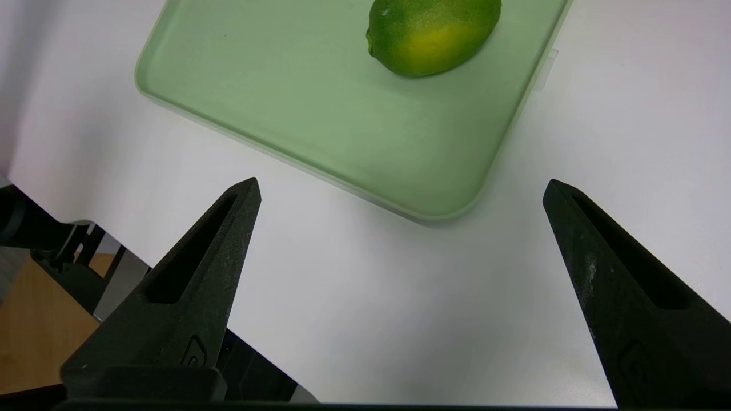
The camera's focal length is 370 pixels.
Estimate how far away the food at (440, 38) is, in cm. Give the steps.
Real size ≈ 7.5 cm
Endpoints: (367, 38), (486, 38)
Size in the image = 486 − 367 = 119 px
Depth = focal length × real size ÷ size in the image = 370 × 7.5 ÷ 119 = 23.3 cm
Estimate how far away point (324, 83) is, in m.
0.30
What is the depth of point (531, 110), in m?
0.24
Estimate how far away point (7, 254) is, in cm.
175.7
